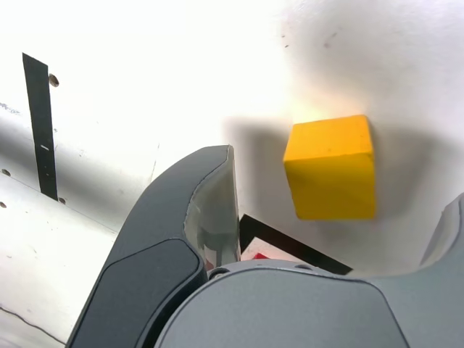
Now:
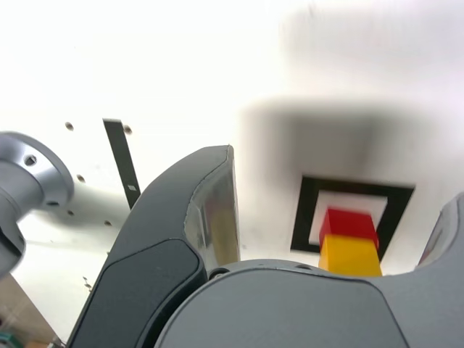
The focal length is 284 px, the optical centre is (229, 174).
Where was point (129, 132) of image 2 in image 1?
[55, 83]
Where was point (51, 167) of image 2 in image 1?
out of view
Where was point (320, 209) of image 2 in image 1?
[248, 249]
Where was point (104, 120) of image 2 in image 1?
[25, 55]
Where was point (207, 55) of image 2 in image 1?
[179, 35]
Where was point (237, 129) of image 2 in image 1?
[187, 136]
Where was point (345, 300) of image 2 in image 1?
on the gripper
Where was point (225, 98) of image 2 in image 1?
[184, 96]
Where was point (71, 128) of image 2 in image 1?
out of view
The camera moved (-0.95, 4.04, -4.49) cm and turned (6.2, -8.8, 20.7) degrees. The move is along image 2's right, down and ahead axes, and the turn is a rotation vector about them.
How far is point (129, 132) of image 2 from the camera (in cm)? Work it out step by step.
In image 1: (55, 83)
Lens distortion: small
Without the rotation = (55, 83) rotated by (-6.2, 8.8, -20.7) degrees = (99, 174)
Parallax in y = 174 - 132 = 42 px
Pixels from centre = 174 - 174 = 0 px
Depth = (focal length * move down - pixels from centre * move ahead) / parallax = (284 * 4.04 - 0 * (-4.49)) / 42 = (1147.36 - 0) / 42 = 1147.36 / 42 = 27.3 cm
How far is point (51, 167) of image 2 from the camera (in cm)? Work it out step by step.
In image 1: out of view, so can't triangulate
Depth by eye ~ 30.4 cm
